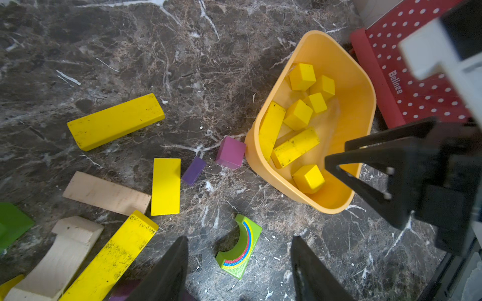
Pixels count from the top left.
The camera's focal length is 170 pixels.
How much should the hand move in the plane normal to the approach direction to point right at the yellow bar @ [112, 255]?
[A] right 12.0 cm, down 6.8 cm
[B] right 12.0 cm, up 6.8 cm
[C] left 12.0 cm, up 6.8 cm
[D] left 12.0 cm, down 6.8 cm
[D] left 12.0 cm, down 6.8 cm
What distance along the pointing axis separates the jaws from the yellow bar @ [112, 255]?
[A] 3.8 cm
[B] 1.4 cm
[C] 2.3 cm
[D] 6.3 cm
[A] 3.8 cm
